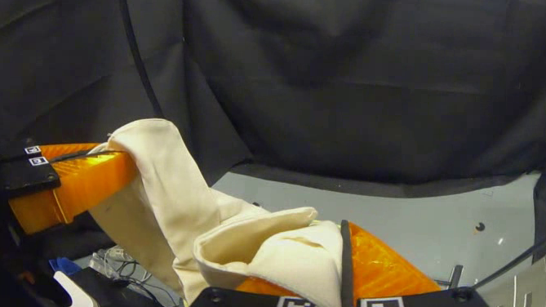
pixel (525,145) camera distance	634 mm.
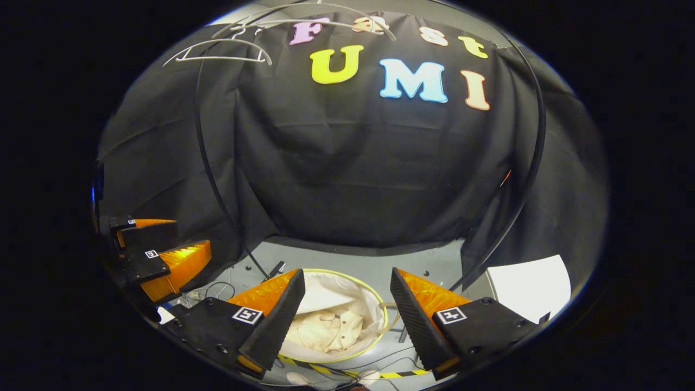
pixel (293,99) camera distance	688 mm.
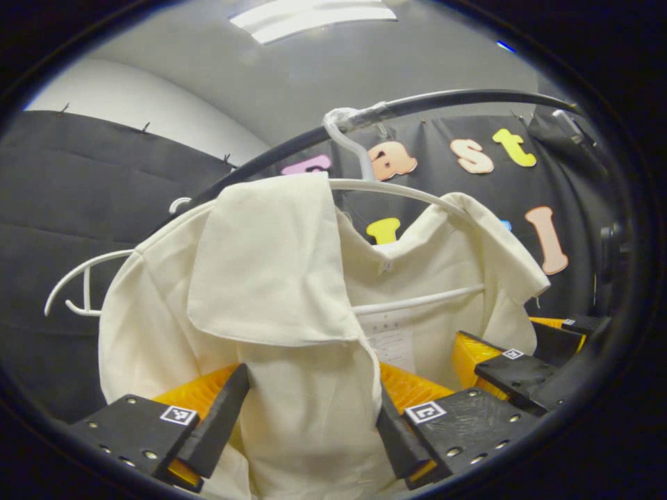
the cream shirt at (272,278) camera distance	91 mm.
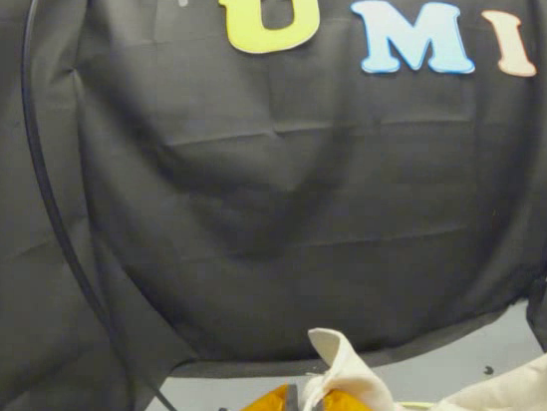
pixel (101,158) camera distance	861 mm.
